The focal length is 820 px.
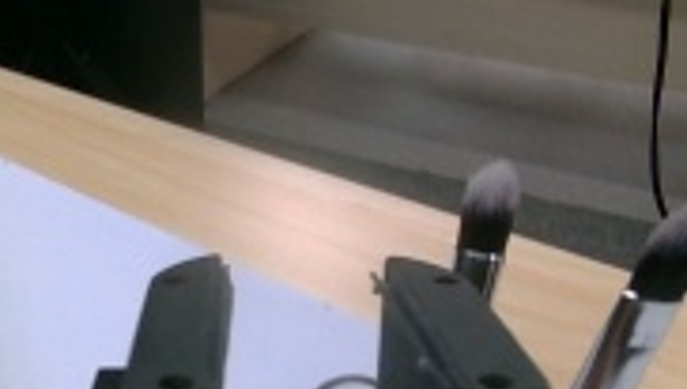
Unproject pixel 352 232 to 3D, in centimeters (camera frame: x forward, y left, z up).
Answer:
(38.5, -0.3, -1.8)

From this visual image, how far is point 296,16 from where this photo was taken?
1.641 m

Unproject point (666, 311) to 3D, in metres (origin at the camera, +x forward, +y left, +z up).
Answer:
(0.108, -0.040, -0.015)

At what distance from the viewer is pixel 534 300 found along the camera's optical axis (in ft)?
1.120

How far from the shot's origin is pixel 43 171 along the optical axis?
0.442 meters

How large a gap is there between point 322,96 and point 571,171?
1.926 ft

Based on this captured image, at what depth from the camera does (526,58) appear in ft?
4.712

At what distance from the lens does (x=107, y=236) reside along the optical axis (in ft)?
1.143

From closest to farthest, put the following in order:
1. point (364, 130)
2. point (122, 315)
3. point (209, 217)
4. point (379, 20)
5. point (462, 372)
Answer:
point (462, 372) → point (122, 315) → point (209, 217) → point (379, 20) → point (364, 130)

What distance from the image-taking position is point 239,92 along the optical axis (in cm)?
198.7

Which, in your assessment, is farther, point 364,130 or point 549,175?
point 364,130

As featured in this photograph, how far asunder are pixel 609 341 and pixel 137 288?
238 mm

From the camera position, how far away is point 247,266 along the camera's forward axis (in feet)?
1.195

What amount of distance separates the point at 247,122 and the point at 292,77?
0.679ft

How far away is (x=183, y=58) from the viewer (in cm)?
135.9

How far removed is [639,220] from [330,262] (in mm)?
1287

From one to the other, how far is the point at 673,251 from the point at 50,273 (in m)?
0.276

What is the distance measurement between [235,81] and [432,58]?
1.544ft

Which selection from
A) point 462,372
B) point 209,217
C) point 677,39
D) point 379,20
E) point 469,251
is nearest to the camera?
point 462,372

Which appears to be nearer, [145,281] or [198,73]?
[145,281]

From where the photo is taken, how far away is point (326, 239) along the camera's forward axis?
1.244 feet

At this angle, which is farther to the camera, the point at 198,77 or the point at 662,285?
the point at 198,77

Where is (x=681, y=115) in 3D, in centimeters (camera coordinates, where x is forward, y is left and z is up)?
(150.8, -57.0, 13.0)
